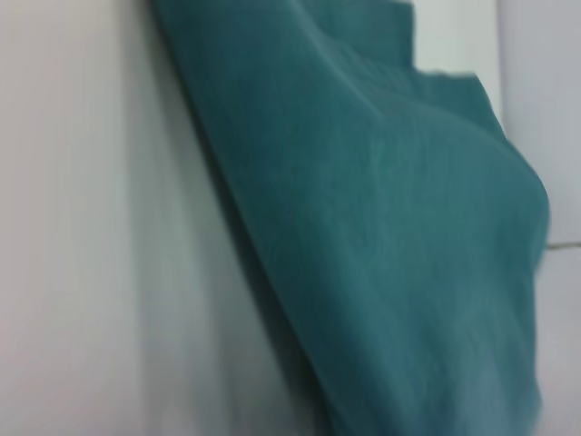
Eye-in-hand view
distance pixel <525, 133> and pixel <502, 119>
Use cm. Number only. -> 3.6
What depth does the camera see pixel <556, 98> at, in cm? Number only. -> 75.3
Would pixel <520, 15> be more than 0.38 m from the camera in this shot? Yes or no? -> yes
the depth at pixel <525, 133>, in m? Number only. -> 0.766
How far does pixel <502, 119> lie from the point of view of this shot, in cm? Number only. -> 78.0
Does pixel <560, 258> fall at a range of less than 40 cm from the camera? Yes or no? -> no
